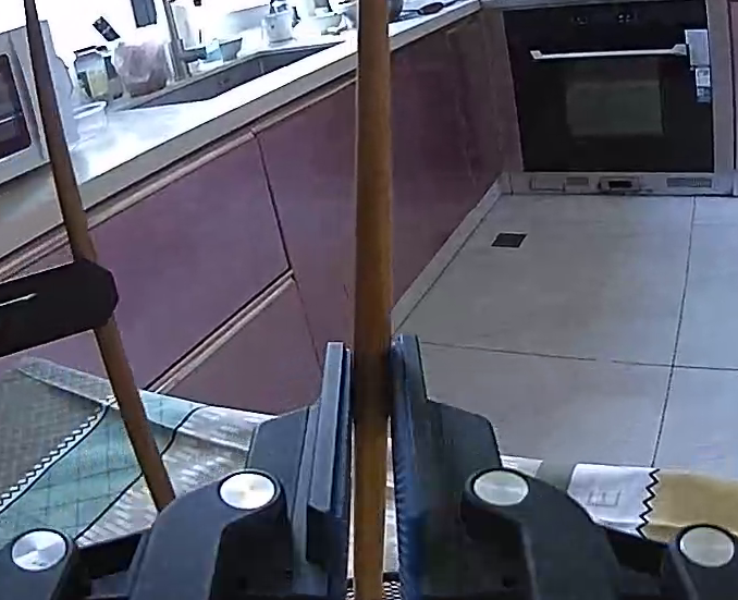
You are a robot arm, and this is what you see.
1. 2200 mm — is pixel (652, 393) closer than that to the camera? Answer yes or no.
Yes.
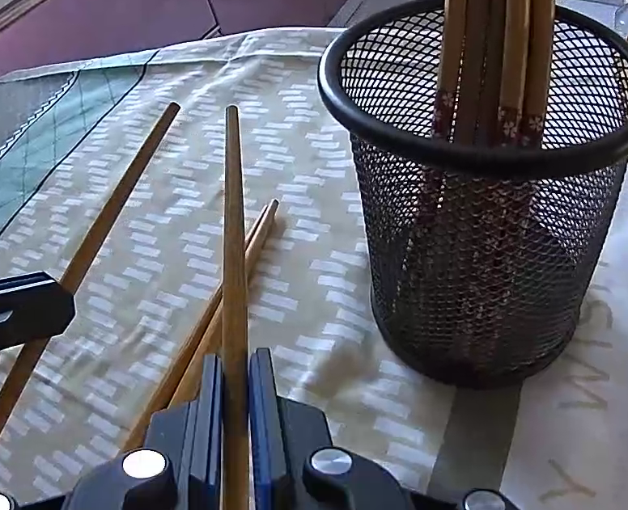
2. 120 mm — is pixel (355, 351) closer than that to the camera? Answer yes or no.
No.
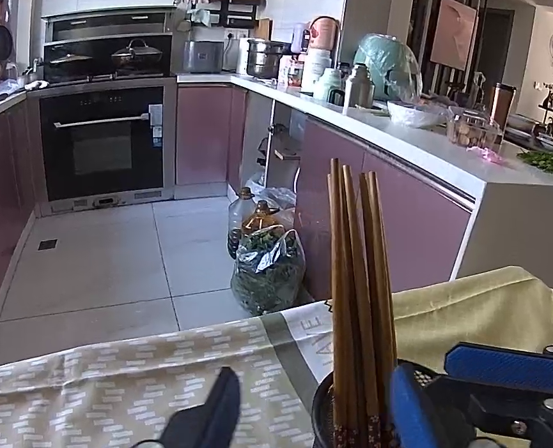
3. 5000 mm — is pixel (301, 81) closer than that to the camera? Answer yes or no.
Yes.
